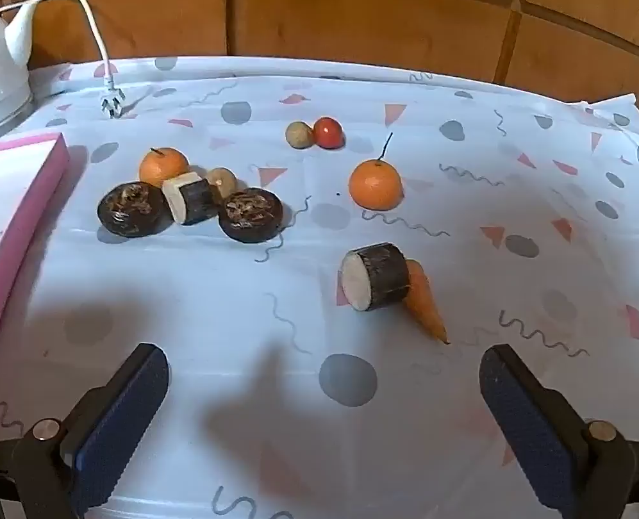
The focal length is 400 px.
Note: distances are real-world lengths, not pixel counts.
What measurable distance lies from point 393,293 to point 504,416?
5.24 inches

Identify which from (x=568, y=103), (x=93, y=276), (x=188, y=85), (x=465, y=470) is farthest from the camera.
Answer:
(x=568, y=103)

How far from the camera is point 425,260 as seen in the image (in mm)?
269

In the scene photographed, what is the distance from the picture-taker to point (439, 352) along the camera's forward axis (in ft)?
0.699

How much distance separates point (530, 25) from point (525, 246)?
387 millimetres

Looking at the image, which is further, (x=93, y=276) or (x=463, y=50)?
(x=463, y=50)

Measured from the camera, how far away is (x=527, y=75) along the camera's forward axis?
0.498 metres

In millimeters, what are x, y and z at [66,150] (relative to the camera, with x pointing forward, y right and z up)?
(301, -234, 96)

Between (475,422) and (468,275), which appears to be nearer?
(475,422)

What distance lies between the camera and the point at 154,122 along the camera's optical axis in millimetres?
353

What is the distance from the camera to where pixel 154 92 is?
43.8 cm

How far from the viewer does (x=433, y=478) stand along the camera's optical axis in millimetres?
157

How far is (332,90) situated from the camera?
0.456 meters

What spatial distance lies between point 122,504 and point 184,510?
0.028 metres

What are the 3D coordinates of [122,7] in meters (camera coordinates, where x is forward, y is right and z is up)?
(0.398, -0.265, 0.330)

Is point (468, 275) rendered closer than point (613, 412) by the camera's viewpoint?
No

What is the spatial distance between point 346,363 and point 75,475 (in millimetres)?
158

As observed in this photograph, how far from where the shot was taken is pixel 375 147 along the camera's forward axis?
379 millimetres

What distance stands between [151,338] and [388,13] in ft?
1.552

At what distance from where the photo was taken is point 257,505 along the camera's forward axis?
0.143 meters

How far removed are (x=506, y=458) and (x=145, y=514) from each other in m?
0.170

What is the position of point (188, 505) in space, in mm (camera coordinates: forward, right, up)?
(139, -56, -107)

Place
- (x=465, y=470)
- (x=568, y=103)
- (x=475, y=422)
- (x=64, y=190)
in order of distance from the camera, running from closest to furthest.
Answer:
1. (x=465, y=470)
2. (x=475, y=422)
3. (x=64, y=190)
4. (x=568, y=103)
